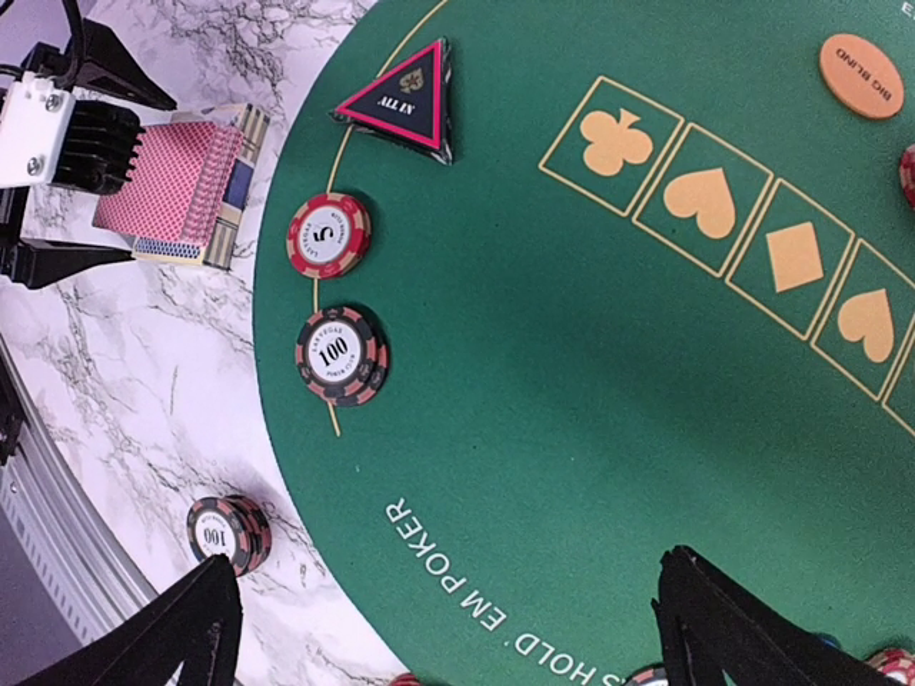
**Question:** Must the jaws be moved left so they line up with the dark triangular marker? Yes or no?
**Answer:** yes

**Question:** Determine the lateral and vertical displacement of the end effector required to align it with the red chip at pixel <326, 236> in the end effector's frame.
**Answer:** 53mm left / 36mm up

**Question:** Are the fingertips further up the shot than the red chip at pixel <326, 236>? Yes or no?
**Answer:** no

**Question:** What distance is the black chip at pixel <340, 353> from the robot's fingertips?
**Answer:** 132mm

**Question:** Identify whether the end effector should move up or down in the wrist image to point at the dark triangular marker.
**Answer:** up

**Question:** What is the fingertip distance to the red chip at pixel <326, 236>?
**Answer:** 163mm

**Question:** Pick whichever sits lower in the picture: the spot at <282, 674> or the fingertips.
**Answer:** the spot at <282, 674>

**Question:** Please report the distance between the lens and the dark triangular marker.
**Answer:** 208mm

